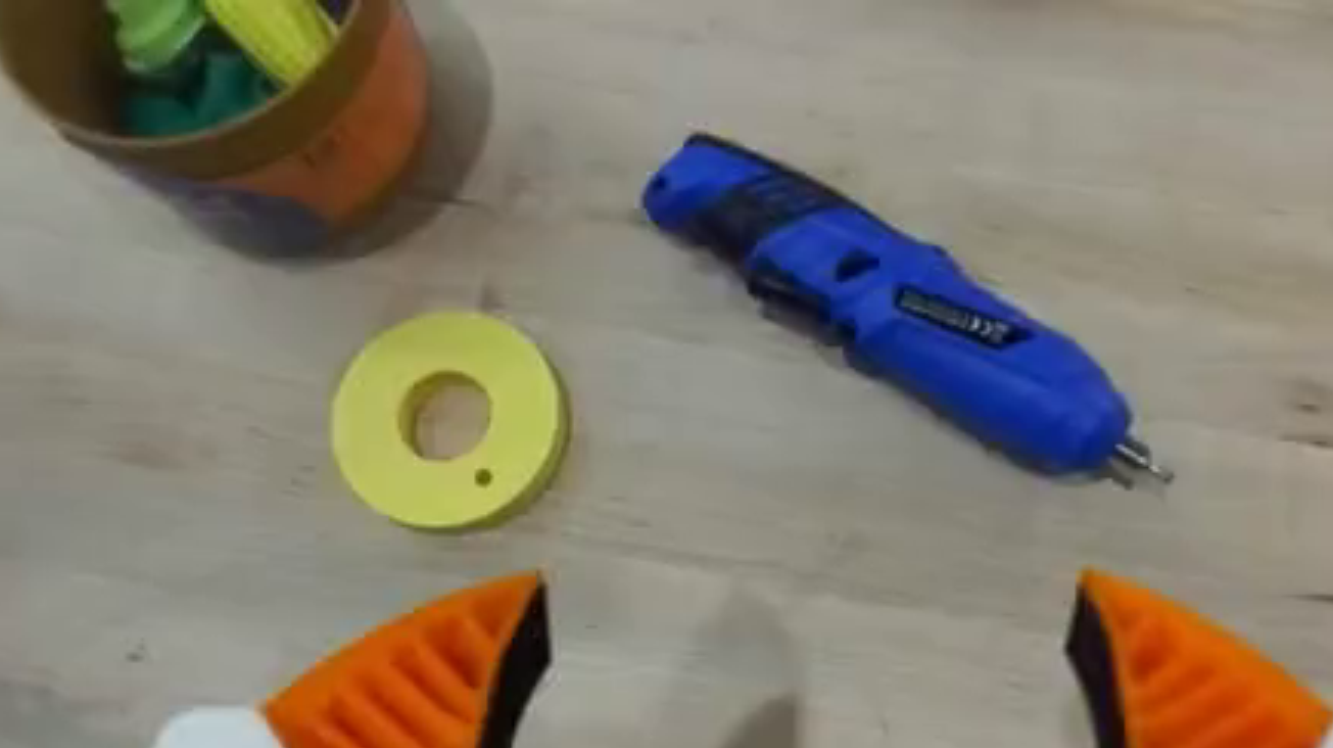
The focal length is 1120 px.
Prompt: Could you estimate how far the yellow disc is from the camera?
Options: 94.7 centimeters | 28.7 centimeters | 63.6 centimeters | 42.8 centimeters
Response: 42.8 centimeters

Prompt: How wide is the yellow disc where the fingers would close on it?
Options: 9.1 centimeters | 16.6 centimeters | 54.7 centimeters | 30.1 centimeters
Response: 9.1 centimeters

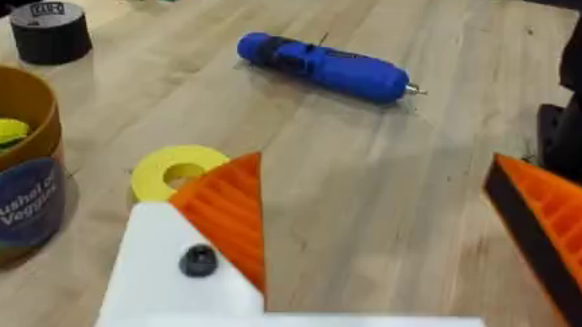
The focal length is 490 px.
Prompt: Could you estimate how far the yellow disc @ (181, 160) is from the camera?
Options: 42.8 centimeters | 168.3 centimeters | 21.6 centimeters | 84.9 centimeters
Response: 42.8 centimeters

Prompt: How wide is the black tape roll where the fingers would close on it?
Options: 1.2 centimeters | 7.9 centimeters | 2.2 centimeters | 4.2 centimeters
Response: 7.9 centimeters

